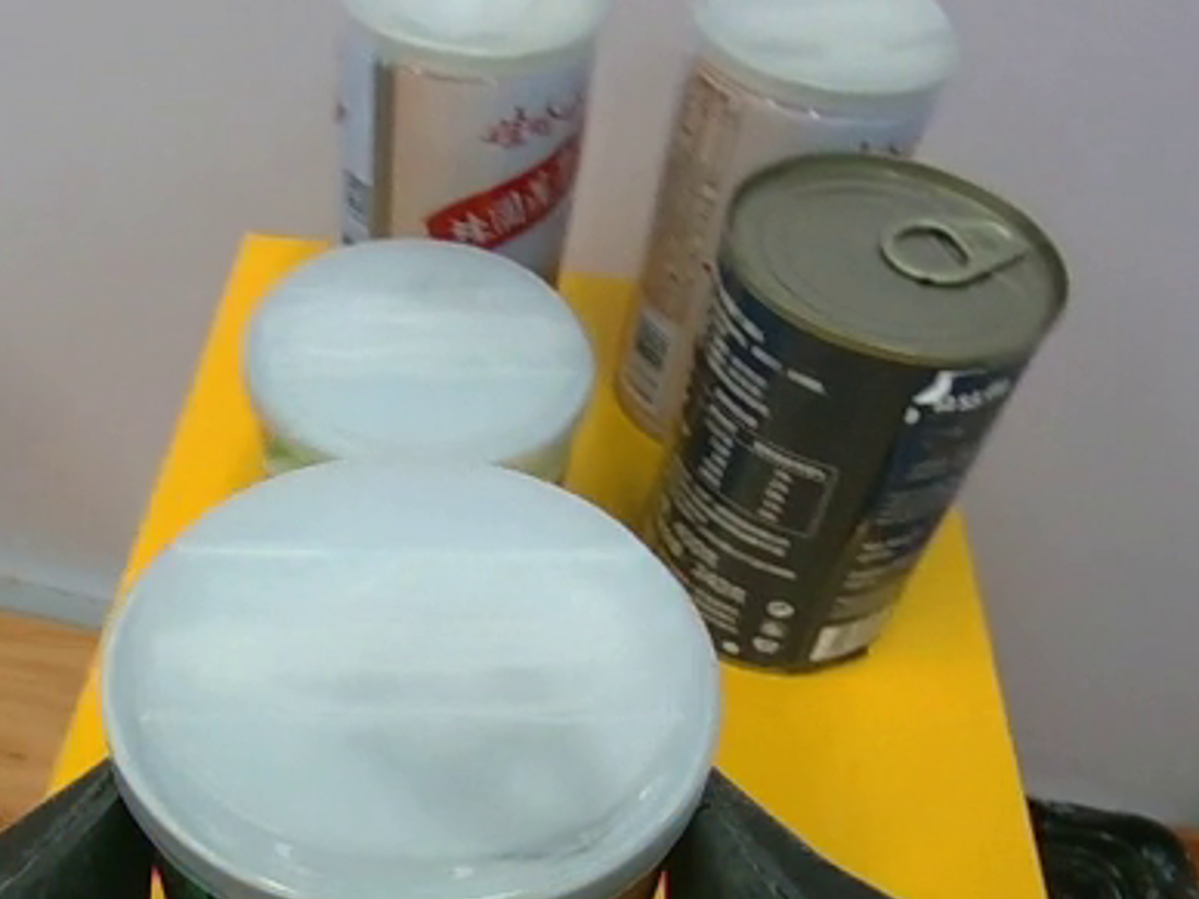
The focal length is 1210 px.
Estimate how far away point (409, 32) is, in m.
0.27
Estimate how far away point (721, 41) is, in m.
0.28
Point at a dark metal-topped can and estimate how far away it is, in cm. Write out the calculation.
Position in the image: (888, 295)
Endpoints: (703, 337), (959, 481)
Size in the image = sqrt((959 - 703)^2 + (481 - 337)^2) = 294 px
Actual size: about 6.6 cm
Distance = focal length * actual size / size in the image = 1210 * 6.6 / 294 = 27.2 cm
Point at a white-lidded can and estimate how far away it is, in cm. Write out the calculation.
Position in the image: (468, 41)
Endpoints: (341, 71), (582, 111)
Size in the image = sqrt((582 - 341)^2 + (111 - 71)^2) = 244 px
Actual size: about 5.9 cm
Distance = focal length * actual size / size in the image = 1210 * 5.9 / 244 = 29.3 cm
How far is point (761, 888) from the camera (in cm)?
10.3
